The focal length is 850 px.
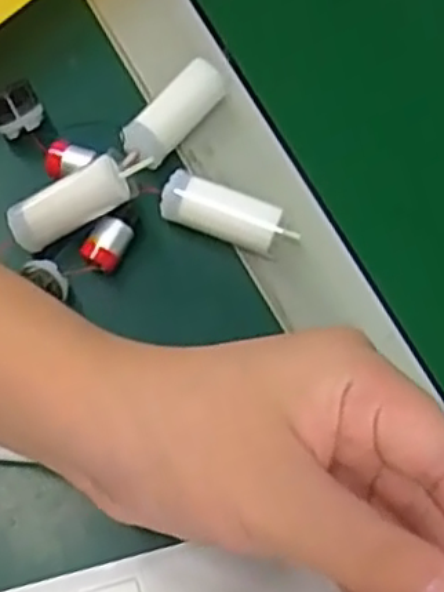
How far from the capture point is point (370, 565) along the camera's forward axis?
9.04 inches

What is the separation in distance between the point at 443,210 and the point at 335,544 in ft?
1.930

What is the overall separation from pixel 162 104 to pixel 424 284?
1.603 ft

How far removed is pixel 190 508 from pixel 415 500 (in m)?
0.069

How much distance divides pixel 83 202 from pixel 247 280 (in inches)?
3.04

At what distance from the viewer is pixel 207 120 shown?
378 mm

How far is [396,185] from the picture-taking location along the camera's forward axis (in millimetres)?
771

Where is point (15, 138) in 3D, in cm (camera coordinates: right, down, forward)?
(-8.9, -6.7, 36.5)

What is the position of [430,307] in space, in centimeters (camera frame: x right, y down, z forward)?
(19.2, 1.1, 80.1)

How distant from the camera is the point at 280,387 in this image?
0.249 metres

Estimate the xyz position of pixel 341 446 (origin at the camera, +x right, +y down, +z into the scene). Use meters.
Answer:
(0.035, 0.045, 0.254)

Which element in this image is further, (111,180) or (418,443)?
(111,180)

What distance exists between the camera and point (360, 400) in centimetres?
24.7

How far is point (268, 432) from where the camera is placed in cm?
24.1

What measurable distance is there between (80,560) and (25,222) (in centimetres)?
13.7

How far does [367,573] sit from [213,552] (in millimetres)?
101

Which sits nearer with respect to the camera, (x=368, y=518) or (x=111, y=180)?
(x=368, y=518)

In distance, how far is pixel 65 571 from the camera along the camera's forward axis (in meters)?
0.314

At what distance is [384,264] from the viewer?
0.811 metres

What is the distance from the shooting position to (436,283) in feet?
2.608
